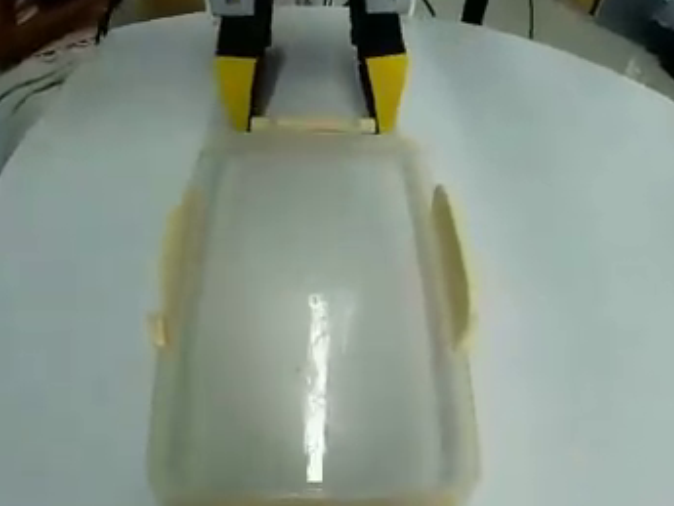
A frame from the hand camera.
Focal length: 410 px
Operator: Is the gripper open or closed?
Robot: Open
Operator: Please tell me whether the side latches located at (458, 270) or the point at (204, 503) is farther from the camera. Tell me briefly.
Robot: Farther: the side latches located at (458, 270)
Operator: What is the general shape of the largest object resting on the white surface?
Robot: Rectangular with rounded corners
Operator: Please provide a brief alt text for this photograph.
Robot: Yellow-tipped gripper at a translucent lidded container
